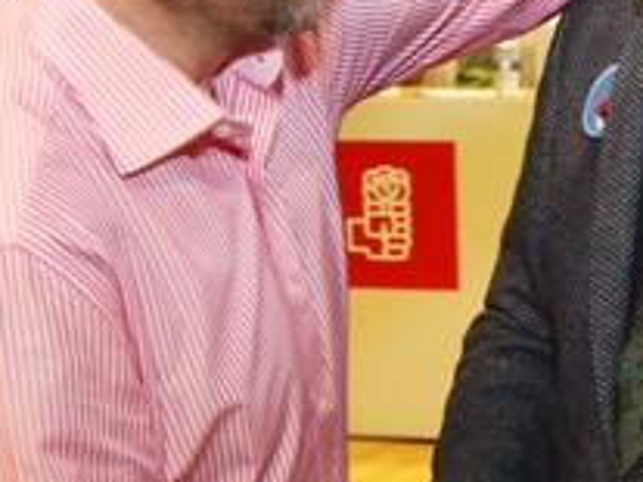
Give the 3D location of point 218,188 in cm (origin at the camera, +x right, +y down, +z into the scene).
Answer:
(-8, -4, 147)

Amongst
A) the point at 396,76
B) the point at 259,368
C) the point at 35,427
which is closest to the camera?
the point at 35,427

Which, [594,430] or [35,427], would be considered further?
[594,430]

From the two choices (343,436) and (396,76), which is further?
(396,76)

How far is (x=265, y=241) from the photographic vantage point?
4.94 ft

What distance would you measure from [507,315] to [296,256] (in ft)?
1.19

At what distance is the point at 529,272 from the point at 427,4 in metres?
0.31

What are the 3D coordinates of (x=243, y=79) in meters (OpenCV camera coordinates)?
(-0.07, -0.14, 1.59)

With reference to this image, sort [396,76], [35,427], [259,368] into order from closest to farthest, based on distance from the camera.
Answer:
[35,427] → [259,368] → [396,76]

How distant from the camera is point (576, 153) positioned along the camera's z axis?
5.66 ft

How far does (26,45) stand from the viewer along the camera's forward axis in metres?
1.38

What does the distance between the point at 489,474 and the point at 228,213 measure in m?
0.45

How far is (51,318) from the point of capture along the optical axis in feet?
4.07

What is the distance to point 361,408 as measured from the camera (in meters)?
4.92

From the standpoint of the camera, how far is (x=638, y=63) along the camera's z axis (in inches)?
65.7

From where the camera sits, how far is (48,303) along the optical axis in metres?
1.24

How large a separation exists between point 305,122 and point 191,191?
244mm

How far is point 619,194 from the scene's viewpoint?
5.33 ft

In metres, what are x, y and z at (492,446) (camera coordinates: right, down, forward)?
(0.17, 0.20, 1.78)

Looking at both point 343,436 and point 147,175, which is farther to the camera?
point 343,436

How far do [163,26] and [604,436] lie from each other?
1.76 feet

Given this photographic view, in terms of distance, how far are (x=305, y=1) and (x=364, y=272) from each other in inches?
130

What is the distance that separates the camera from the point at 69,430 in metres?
1.24
